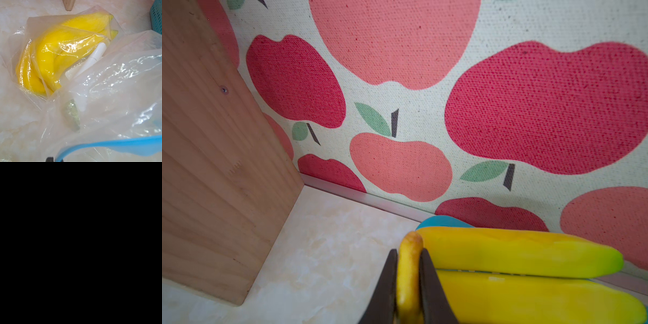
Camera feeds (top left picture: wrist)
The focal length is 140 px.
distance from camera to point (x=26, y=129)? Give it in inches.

About 7.7in.

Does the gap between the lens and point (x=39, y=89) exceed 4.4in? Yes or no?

yes

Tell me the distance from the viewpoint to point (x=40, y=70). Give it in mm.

Around 184mm.

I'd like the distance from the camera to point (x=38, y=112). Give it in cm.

Somewhere near 21.4cm.

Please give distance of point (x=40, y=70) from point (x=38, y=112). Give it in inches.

Roughly 2.6in in a straight line.

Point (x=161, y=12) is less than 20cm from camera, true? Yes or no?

no

